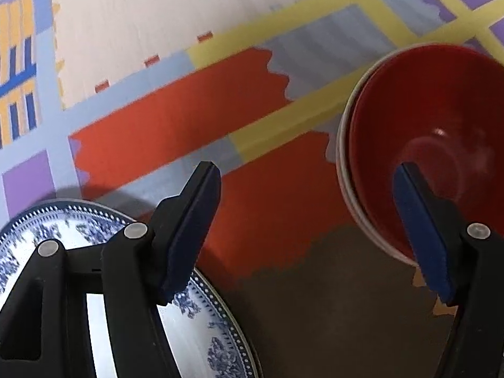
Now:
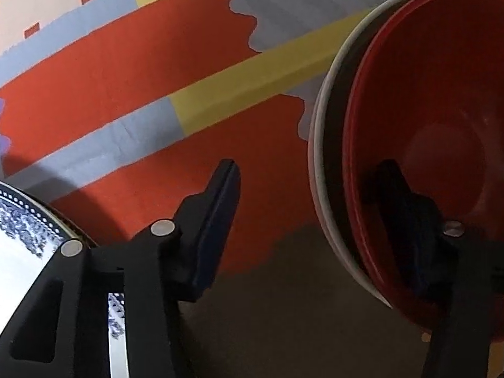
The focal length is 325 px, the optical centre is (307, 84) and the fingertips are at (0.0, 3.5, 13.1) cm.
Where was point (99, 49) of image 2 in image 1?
[165, 102]
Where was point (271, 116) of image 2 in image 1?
[305, 147]
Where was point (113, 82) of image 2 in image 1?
[178, 127]
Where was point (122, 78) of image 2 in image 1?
[185, 125]
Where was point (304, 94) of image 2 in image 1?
[328, 129]
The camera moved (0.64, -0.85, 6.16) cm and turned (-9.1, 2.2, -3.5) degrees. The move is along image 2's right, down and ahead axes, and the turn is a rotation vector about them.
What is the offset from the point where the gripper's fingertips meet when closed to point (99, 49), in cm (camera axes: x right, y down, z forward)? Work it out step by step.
Same point in image 1: (165, 102)
Lens distortion: too large to triangulate
Estimated depth: about 16.1 cm
Right of the camera: about -12.1 cm
Down from the camera: about -2.1 cm
Offset = (right, down, depth) - fingertips = (-12.1, -2.1, 16.1) - (0.0, 3.5, 13.1) = (-12.1, -5.6, 3.0) cm
Is that point where the fingertips would close? no
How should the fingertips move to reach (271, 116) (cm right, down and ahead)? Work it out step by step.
Same point in image 1: (305, 147)
Lens distortion: small
Without the rotation = (305, 147) rotated by (9.1, -2.2, 3.5) degrees = (290, 94)
Parallax in y = 94 - 116 = -22 px
Pixels from centre = 94 - 84 = 10 px
Depth = (focal length * move down - pixels from centre * move ahead) / parallax = (325 * (-0.85) - 10 * 6.16) / (-22) = (-276.25 - 61.6) / (-22) = -337.85 / (-22) = 15.4 cm
Right of the camera = (x - centre x) * depth / focal length = (271 - 307) * 15.4 / 325 = -1.7 cm
Down from the camera = (y - centre y) * depth / focal length = (116 - 84) * 15.4 / 325 = 1.5 cm
Offset = (right, down, depth) - fingertips = (-1.7, 1.5, 15.4) - (0.0, 3.5, 13.1) = (-1.7, -2.0, 2.3) cm
Is that point where the fingertips would close? no
